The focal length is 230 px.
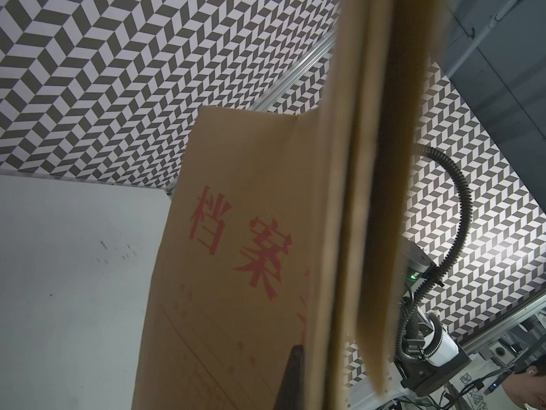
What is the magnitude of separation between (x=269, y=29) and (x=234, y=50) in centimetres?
9.9

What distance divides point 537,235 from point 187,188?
97.7 cm

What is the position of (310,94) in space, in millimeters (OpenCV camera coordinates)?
(131, -336, 770)

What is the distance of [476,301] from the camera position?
0.655 m

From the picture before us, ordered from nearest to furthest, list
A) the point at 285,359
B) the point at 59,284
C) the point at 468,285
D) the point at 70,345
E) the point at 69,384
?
1. the point at 285,359
2. the point at 69,384
3. the point at 70,345
4. the point at 59,284
5. the point at 468,285

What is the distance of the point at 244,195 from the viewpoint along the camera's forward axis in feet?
0.439

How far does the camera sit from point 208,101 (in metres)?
0.648

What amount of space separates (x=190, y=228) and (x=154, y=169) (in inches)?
25.69

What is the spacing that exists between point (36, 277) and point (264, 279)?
18.52 inches

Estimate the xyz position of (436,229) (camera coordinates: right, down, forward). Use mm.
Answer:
(508, 70, 660)

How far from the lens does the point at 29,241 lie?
0.422m

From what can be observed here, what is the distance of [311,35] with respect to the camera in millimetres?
697

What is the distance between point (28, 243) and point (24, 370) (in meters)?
0.195

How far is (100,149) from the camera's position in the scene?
56.3cm

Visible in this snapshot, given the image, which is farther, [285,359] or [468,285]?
[468,285]

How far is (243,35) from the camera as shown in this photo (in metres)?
0.556

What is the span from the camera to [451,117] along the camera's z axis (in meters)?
0.659

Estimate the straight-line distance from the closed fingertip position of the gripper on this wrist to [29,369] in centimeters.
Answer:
42.3

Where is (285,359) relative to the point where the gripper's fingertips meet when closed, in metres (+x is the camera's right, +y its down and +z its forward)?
(-0.004, 0.007, 0.005)

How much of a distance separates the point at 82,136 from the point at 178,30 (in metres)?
0.277

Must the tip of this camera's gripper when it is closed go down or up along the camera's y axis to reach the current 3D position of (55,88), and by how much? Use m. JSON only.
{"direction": "up", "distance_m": 0.231}

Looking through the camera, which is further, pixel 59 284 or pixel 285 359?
pixel 59 284

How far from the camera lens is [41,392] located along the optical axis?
310 mm

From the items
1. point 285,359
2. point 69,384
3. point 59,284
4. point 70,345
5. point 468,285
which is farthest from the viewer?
point 468,285

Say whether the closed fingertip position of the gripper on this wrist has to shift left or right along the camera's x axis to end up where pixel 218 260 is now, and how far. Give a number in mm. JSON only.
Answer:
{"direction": "left", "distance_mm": 40}

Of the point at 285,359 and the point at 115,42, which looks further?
the point at 115,42

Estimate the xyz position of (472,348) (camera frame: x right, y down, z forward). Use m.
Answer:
(0.642, 0.430, 0.647)
